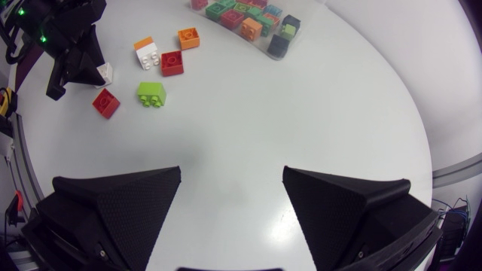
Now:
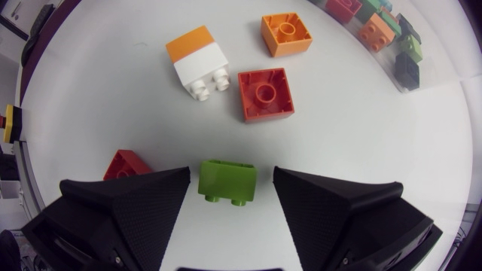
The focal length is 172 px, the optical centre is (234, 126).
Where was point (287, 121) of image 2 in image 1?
[184, 75]
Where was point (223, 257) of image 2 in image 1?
[146, 150]
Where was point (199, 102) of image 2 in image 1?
[145, 70]
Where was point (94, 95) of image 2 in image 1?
hidden
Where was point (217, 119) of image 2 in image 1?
[152, 76]
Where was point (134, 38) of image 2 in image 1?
[117, 44]
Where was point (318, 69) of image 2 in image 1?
[206, 53]
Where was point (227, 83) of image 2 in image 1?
[157, 59]
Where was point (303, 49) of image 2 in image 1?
[196, 44]
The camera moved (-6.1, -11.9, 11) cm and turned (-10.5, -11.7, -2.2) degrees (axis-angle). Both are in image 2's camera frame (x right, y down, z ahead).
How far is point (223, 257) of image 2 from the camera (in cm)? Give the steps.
Match in image 1: (146, 150)
Lens distortion: too large to triangulate
Depth by eye ≈ 11.0 cm
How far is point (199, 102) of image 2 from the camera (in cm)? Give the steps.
Match in image 1: (145, 70)
Lens distortion: too large to triangulate
Depth by eye ≈ 12.9 cm
